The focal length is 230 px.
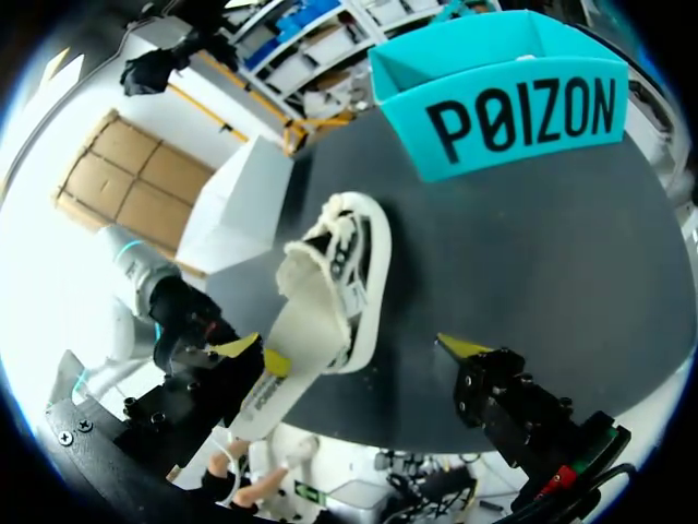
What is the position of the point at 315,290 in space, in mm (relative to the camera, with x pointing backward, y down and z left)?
(-282, 40, 42)

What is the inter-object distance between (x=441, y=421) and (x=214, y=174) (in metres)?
1.96

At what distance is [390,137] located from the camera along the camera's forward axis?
421 millimetres

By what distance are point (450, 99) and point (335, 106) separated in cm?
237.3

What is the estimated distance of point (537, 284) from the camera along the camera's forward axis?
192mm

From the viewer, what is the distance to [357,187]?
1.372 feet

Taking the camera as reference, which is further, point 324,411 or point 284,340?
point 324,411

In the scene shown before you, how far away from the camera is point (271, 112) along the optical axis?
6.444 feet

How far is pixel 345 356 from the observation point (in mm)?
250

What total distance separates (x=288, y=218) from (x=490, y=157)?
427 mm

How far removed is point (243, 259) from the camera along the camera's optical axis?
1.848 ft

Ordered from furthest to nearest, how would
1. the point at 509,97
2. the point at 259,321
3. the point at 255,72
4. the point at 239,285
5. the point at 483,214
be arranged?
the point at 255,72, the point at 239,285, the point at 259,321, the point at 483,214, the point at 509,97

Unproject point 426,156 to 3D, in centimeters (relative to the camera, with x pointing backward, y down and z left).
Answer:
(-28.0, -13.8, -10.5)

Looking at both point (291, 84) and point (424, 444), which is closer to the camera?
point (424, 444)

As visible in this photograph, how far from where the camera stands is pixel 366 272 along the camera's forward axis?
0.29 metres

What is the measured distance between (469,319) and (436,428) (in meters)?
0.13

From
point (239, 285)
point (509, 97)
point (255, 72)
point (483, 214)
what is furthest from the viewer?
point (255, 72)

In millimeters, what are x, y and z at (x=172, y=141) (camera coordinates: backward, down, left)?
(-1200, -888, 1341)

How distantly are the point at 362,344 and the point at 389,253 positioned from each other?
5.07 inches

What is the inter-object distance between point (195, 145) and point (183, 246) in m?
1.32

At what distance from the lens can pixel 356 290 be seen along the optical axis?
0.874ft

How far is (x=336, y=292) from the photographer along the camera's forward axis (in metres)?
0.24

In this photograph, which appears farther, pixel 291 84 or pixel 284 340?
pixel 291 84
